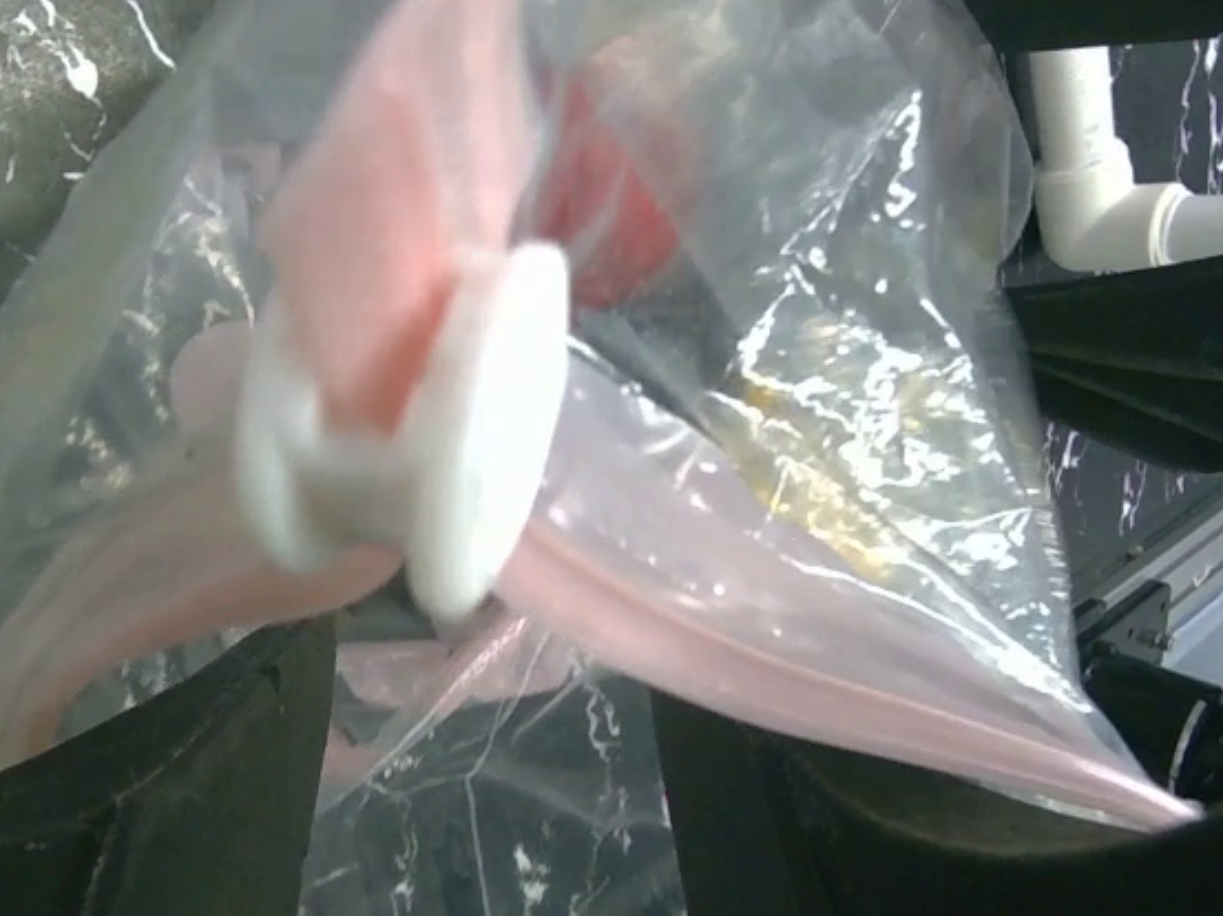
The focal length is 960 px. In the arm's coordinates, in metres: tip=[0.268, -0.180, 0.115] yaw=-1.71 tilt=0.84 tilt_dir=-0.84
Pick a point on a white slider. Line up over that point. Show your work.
White slider: pixel (425, 492)
Spot straight below the gripper: (246, 496)
Error right in the picture ≈ -0.031 m (measured in the arm's xy plane; from this camera angle, the point appears right of the landing spot)
Error up in the picture ≈ 0.034 m
Picture right, in the arm's axes = (cos(yaw), sin(yaw)) = (cos(-1.71), sin(-1.71)) = (-0.139, -0.990)
Picture up, in the arm's axes = (-sin(yaw), cos(yaw)) = (0.990, -0.139)
Move = error right × picture right + error up × picture up = -0.031 × (-0.139, -0.990) + 0.034 × (0.990, -0.139) = (0.038, 0.026) m
Target = tip + move = (0.268, -0.180) + (0.038, 0.026) = (0.306, -0.154) m
Length of the move = √(0.038² + 0.026²) = 0.046 m
Already lined up (within 0.02 m)? 0.046 ≥ 0.02, so no
